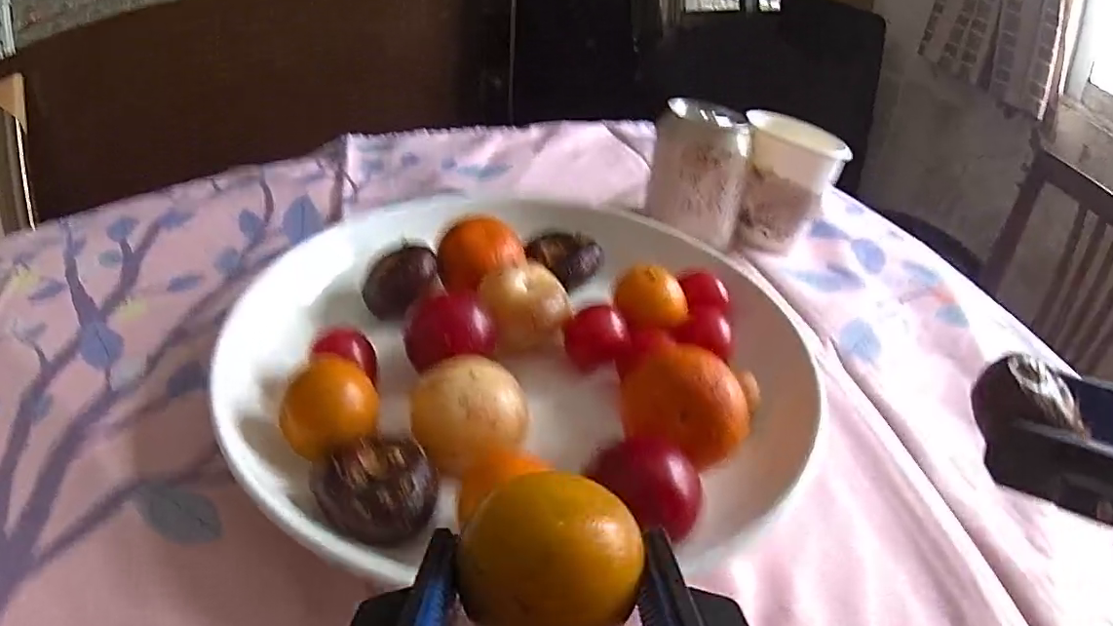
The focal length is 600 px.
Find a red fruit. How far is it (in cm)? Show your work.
Pixel: (655, 481)
Endpoints: (614, 444), (695, 520)
Size in pixels = sqrt((695 - 614)^2 + (520 - 444)^2) = 111 px
Real size: about 3.5 cm
Distance from the camera = focal length * real size / size in pixels = 600 * 3.5 / 111 = 18.9 cm
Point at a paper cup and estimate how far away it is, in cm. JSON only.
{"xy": [796, 160], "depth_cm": 33.8}
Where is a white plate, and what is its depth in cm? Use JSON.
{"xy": [309, 292], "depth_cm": 27.3}
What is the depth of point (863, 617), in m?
0.19
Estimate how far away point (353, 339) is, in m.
0.23
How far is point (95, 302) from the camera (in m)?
0.29
